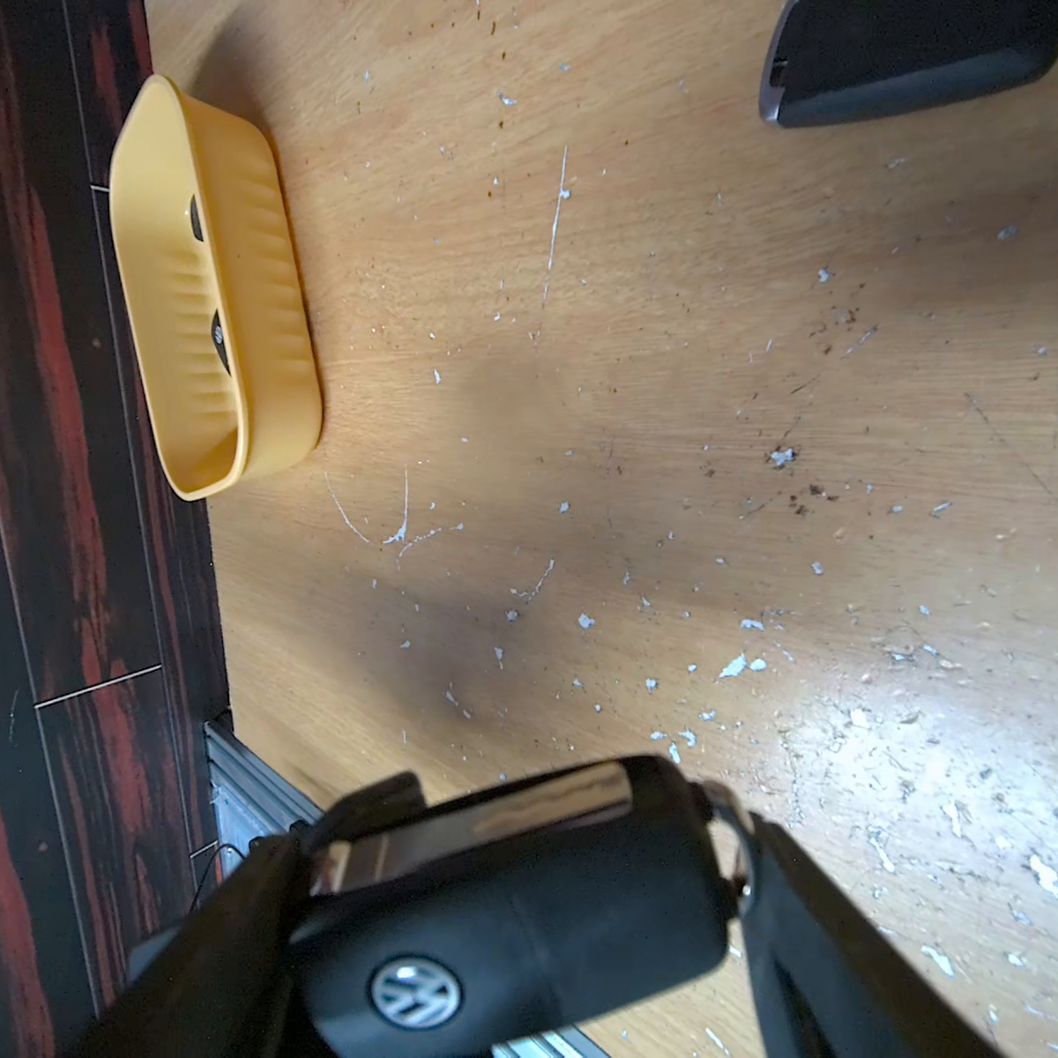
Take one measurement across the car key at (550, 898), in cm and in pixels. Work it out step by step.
Physical size ≈ 5.8 cm
Endpoints: (298, 983), (712, 845)
Size in pixels = sqrt((712 - 298)^2 + (983 - 845)^2) = 436 px
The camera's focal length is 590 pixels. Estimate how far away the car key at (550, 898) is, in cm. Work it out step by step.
Depth = focal length * physical size / size in pixels = 590 * 5.8 / 436 = 7.8 cm
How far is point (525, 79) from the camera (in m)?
0.262
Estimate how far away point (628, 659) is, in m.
0.275
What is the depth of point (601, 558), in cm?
27.6
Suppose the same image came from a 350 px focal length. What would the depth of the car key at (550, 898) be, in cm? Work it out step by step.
Depth = focal length * physical size / size in pixels = 350 * 5.8 / 436 = 4.7 cm
